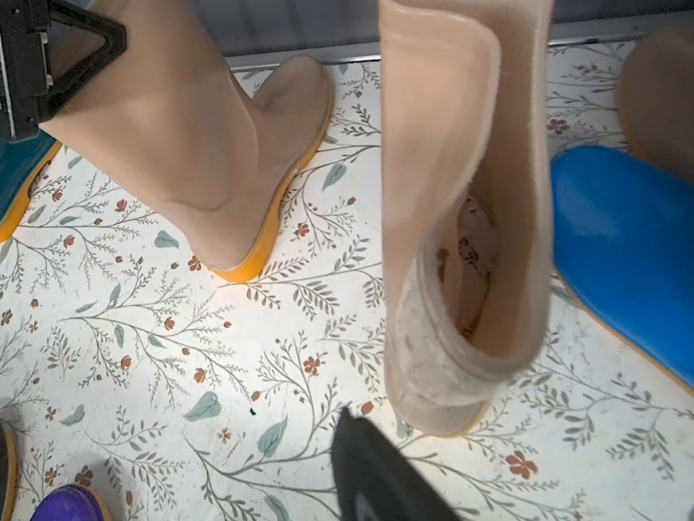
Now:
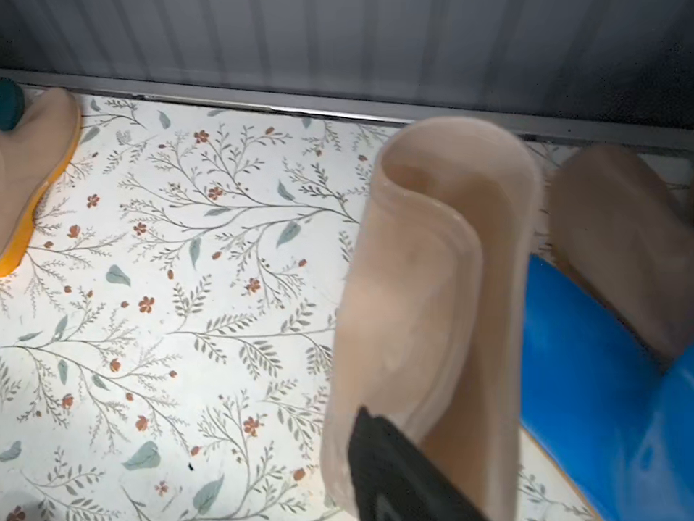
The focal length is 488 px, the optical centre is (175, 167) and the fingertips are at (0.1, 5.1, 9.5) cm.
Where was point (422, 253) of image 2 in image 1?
[440, 78]
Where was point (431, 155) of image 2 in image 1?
out of view
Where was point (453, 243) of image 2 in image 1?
[466, 55]
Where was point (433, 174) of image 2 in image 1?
out of view
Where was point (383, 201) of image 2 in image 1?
[393, 36]
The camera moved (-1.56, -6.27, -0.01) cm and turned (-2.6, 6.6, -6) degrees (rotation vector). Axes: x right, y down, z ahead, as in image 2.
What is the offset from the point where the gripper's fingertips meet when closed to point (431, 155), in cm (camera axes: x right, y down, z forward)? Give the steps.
In image 1: out of view, so can't triangulate
Estimated depth ≈ 20.4 cm
Right of the camera = (x - centre x) × depth / focal length = (431 - 175) × 20.4 / 488 = 10.7 cm
Down from the camera = (y - centre y) × depth / focal length = (155 - 167) × 20.4 / 488 = -0.5 cm
Offset = (right, down, depth) - fingertips = (10.7, -0.5, 20.4) - (0.1, 5.1, 9.5) = (10.6, -5.6, 10.9) cm
Between the fingers? no
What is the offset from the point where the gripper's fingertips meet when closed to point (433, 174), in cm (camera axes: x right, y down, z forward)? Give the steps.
In image 1: out of view, so can't triangulate
Estimated depth ≈ 20.5 cm
Right of the camera = (x - centre x) × depth / focal length = (433 - 175) × 20.5 / 488 = 10.8 cm
Down from the camera = (y - centre y) × depth / focal length = (174 - 167) × 20.5 / 488 = 0.3 cm
Offset = (right, down, depth) - fingertips = (10.8, 0.3, 20.5) - (0.1, 5.1, 9.5) = (10.7, -4.8, 11.0) cm
Between the fingers? no
